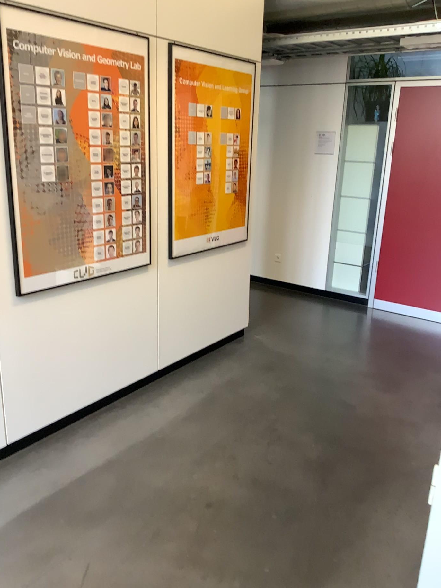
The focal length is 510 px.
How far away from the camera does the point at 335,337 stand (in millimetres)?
4391

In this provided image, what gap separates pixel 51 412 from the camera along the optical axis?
281 centimetres

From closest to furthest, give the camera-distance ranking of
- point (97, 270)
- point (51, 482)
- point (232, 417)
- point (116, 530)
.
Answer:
point (116, 530) < point (51, 482) < point (97, 270) < point (232, 417)

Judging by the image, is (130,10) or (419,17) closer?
(130,10)

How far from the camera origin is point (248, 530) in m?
2.20

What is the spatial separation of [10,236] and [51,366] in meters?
0.76

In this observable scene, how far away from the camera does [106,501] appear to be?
2.34 metres

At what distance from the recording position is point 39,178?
2427 mm

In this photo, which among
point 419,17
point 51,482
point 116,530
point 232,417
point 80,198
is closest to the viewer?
point 116,530

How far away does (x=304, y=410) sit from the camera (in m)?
3.20

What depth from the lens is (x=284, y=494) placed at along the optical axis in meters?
2.43

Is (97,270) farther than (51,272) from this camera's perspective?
Yes

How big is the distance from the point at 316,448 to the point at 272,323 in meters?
1.96

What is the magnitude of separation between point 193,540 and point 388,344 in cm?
268

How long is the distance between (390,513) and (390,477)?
0.28 m

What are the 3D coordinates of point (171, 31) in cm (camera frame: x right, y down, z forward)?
(-29, -154, 297)

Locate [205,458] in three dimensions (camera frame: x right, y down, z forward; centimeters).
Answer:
(-8, 85, 268)

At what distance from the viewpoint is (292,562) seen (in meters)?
2.06

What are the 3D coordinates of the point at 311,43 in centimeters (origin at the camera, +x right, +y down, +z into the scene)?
(75, -206, 417)

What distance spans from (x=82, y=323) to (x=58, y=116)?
111cm

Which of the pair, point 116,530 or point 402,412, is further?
point 402,412

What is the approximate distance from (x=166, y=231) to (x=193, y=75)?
3.28 feet

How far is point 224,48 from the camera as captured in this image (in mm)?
3367
